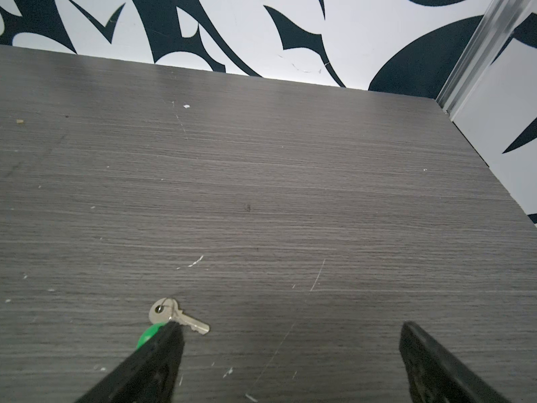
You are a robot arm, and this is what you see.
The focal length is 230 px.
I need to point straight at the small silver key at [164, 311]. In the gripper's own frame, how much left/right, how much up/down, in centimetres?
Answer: Move 8.4 cm left and 3.4 cm down.
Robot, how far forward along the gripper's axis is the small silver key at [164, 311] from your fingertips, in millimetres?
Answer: Close to 37 mm.
